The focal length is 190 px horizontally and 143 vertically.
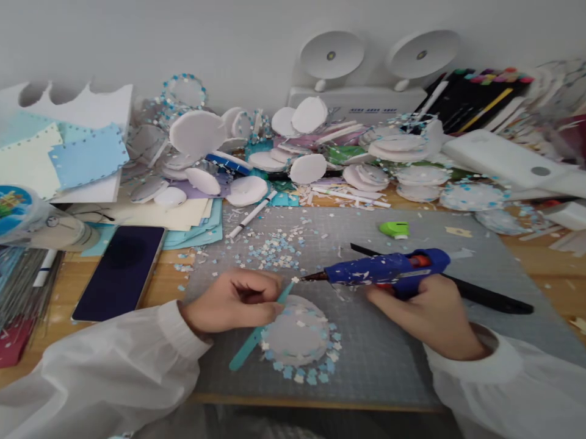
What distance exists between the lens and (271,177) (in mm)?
336

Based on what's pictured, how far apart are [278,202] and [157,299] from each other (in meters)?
0.255

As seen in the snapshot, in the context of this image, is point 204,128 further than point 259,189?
No

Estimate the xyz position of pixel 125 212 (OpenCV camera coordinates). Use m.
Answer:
(-0.267, -0.015, 0.262)

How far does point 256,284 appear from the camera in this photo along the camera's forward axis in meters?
0.187

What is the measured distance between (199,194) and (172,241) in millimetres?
112

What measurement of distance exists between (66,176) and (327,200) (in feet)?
1.318

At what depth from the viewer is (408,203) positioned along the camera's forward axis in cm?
38.3

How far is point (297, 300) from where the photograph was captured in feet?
0.777

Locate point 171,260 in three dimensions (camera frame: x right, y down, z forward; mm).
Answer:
(-174, 78, 248)

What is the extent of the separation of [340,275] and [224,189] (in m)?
0.253

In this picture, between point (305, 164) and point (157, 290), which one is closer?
point (157, 290)

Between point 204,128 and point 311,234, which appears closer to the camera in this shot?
point 204,128

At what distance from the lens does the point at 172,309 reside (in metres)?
0.176

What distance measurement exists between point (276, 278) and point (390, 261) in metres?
0.106

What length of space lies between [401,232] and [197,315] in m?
0.292

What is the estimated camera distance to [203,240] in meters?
0.270

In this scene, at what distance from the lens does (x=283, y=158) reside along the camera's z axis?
14.52 inches

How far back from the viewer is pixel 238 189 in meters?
0.320

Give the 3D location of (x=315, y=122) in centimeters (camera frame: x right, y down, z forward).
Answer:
(3.3, -20.9, 33.0)

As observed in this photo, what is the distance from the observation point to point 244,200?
0.303 meters
